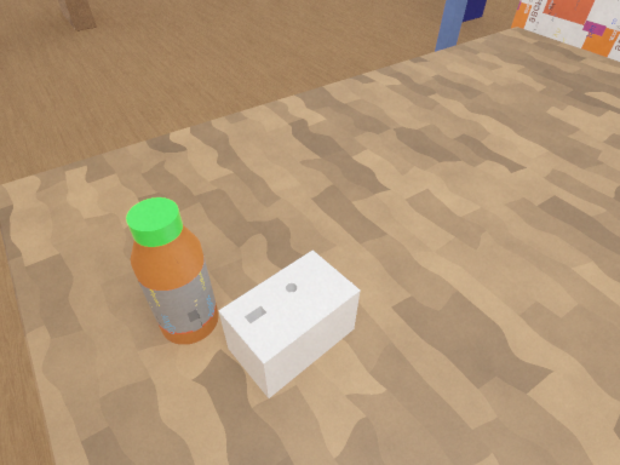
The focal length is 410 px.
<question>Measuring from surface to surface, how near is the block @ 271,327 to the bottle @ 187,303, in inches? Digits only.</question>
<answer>0.8</answer>
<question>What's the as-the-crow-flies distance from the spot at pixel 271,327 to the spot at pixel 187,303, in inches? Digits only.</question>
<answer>2.4</answer>
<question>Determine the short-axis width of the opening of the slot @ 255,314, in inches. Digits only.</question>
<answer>0.3</answer>
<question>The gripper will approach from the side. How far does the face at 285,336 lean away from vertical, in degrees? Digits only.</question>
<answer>89</answer>
